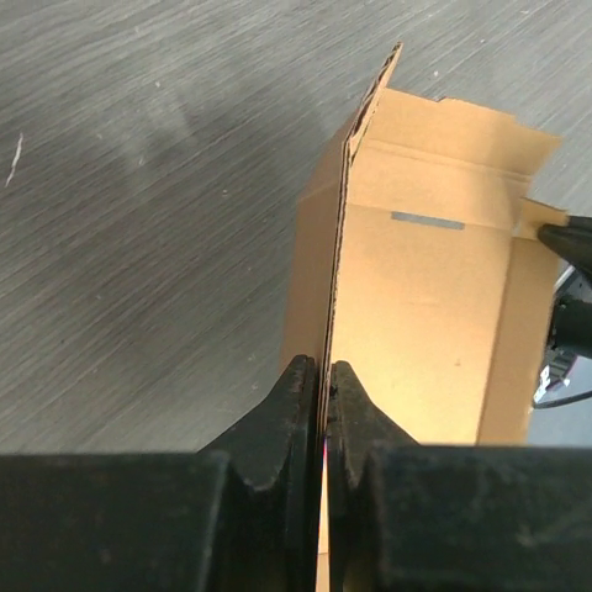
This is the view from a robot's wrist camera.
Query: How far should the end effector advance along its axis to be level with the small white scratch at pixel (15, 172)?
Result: 12.8 cm
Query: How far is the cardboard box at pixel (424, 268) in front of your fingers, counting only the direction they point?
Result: 12.3 cm
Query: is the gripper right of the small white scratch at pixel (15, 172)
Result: Yes
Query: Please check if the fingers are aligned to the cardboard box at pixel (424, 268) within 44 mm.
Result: No
